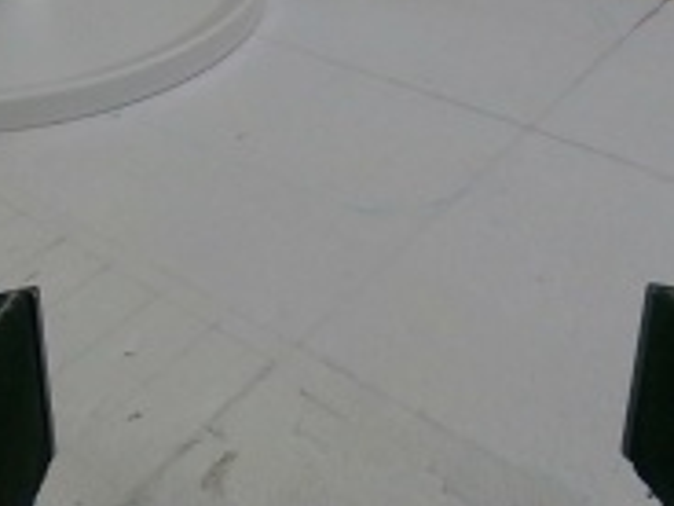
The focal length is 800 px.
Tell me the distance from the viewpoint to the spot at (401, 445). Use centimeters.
17.1 cm
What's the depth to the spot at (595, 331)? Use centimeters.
19.9 cm
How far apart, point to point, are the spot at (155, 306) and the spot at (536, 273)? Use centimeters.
10.0 cm
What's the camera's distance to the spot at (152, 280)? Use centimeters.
20.9 cm
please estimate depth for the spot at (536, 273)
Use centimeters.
21.5 cm
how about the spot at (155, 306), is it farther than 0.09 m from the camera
yes
